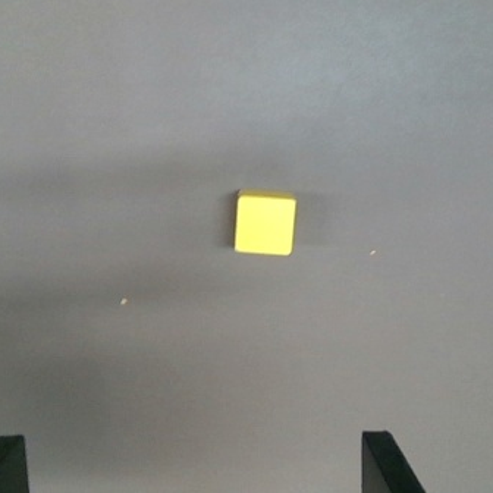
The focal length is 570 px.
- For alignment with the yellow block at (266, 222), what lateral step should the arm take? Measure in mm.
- 43mm right.
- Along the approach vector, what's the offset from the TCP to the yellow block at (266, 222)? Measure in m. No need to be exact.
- 0.34m.
